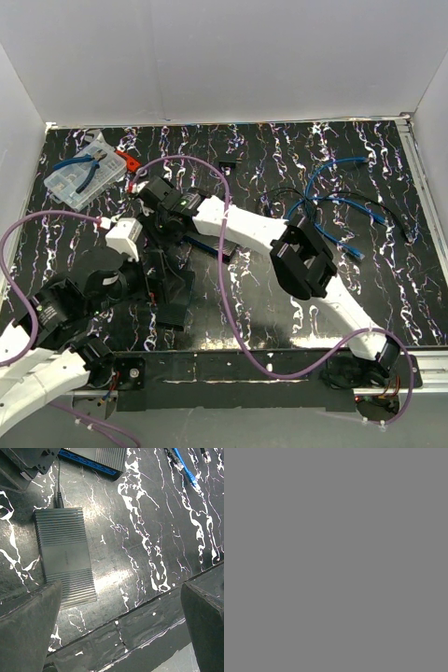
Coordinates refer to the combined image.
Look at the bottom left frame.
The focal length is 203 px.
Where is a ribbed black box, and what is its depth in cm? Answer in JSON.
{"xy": [65, 557], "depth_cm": 28.2}
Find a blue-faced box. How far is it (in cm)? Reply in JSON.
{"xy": [93, 457], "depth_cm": 30.4}
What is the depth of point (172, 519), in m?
0.404
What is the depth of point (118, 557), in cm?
34.8
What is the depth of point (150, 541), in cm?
37.8
